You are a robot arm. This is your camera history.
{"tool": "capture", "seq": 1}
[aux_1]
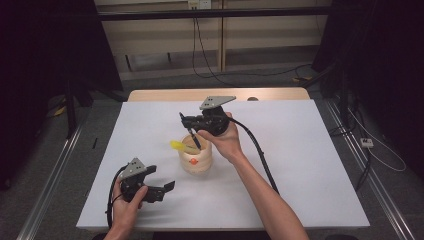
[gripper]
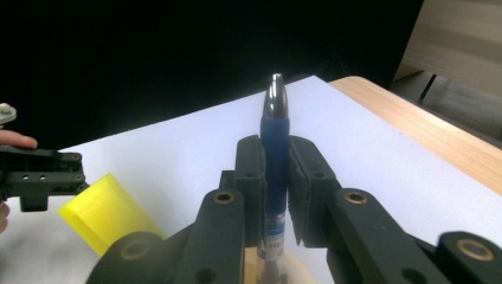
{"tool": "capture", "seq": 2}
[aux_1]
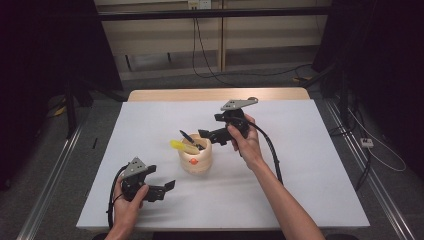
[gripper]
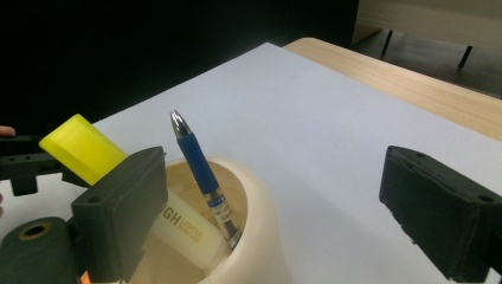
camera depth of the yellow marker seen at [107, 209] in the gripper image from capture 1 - 4 inches
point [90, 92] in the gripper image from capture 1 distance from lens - 27 inches
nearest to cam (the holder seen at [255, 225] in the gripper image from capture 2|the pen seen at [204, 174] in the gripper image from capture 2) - the holder
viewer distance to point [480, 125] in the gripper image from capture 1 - 54 inches
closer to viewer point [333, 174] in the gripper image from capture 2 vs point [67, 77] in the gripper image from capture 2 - point [333, 174] in the gripper image from capture 2
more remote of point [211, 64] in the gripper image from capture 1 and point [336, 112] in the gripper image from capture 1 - point [211, 64] in the gripper image from capture 1
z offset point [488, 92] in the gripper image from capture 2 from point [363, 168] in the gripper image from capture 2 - 40 inches
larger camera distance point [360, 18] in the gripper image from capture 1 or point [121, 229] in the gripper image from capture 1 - point [360, 18] in the gripper image from capture 1
